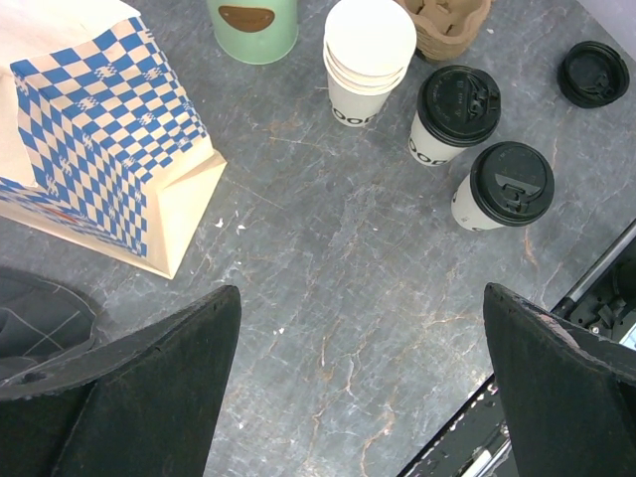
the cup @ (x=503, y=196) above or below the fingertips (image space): above
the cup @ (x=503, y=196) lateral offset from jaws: 0.141 m right
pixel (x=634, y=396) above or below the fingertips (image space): below
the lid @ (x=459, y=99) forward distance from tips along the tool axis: 0.309 m
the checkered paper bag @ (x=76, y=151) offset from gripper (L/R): 0.189 m left
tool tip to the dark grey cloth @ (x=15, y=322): 0.439 m
